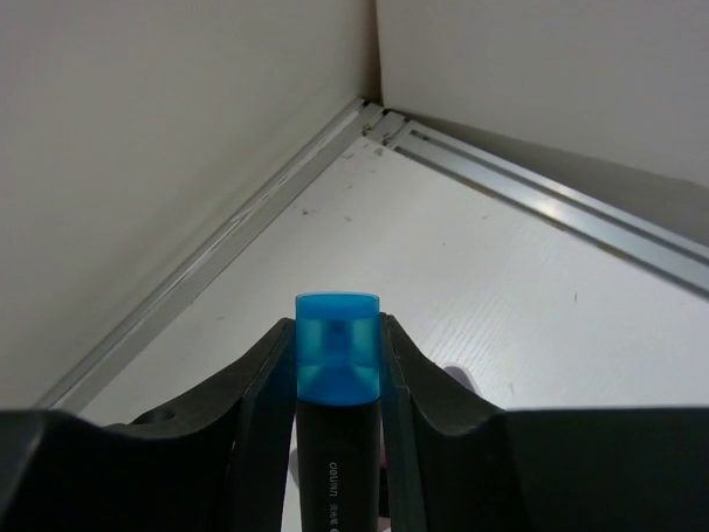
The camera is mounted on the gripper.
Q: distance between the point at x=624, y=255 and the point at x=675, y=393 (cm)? 11.7 cm
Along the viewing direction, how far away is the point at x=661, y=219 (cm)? 40.4 cm
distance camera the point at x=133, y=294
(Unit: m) 0.438 m
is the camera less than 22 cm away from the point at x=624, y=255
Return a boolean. False
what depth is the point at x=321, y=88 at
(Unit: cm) 48.8 cm
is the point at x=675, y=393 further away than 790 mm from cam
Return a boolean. False
